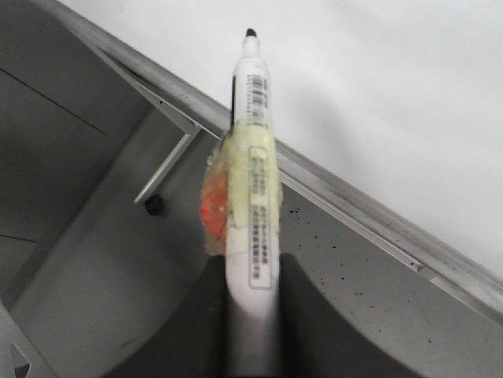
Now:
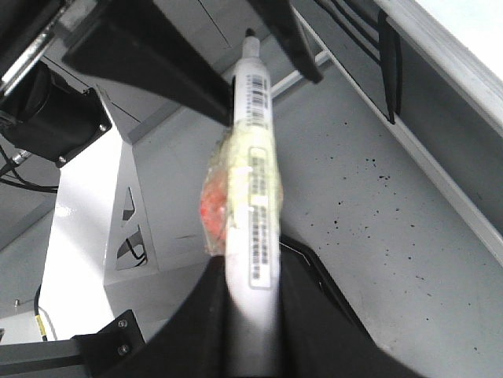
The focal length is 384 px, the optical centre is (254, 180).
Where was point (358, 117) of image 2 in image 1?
hidden
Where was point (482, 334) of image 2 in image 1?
[430, 325]
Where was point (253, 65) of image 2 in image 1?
moved
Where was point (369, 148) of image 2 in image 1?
hidden
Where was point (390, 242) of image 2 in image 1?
[321, 270]
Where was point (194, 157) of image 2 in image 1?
[108, 255]
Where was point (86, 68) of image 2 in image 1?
moved
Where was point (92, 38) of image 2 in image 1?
moved
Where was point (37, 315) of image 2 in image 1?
out of view
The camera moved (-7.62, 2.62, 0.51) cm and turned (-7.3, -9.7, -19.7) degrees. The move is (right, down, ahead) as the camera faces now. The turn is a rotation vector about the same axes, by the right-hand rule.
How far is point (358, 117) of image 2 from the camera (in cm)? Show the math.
In image 1: hidden, so can't triangulate
Depth by eye ≈ 115.9 cm
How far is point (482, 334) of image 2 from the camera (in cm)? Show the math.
In image 1: (430, 325)
Lens distortion: small
With the camera's turn undone = (430, 325) rotated by (7.3, 9.7, 19.7) degrees = (448, 345)
Shift in x = 448 - 482 = -34 px
Pixels from centre = 448 - 254 = 194 px
Depth = (focal length × move right - pixels from centre × move ahead) / shift = (384 × (-7.62) - 194 × 0.51) / (-34) = (-2926.08 - 98.94) / (-34) = -3025.02 / (-34) = 89.0 cm
